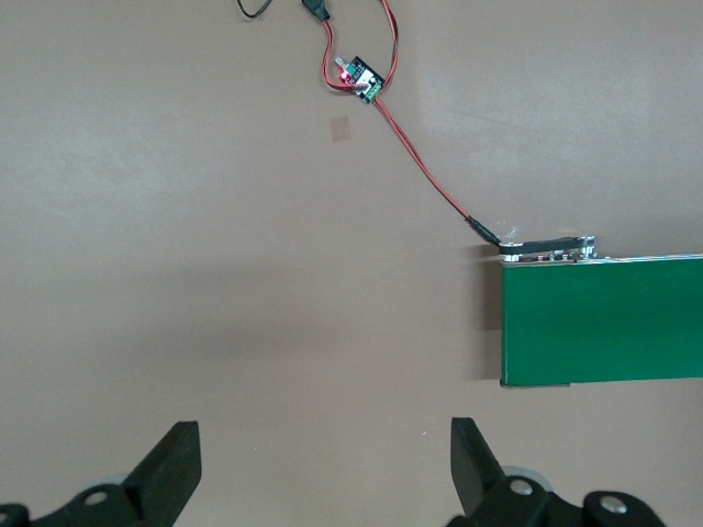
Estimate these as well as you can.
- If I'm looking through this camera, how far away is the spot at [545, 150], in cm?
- Somewhere near 53.6 cm.
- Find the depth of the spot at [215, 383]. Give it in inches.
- Approximately 24.1 in.
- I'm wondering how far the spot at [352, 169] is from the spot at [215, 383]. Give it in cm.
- Somewhere around 35.9 cm.
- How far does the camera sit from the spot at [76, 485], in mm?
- 651 mm from the camera.
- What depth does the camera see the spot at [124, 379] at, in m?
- Roughly 0.616 m.
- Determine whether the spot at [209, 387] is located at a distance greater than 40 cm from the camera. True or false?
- true
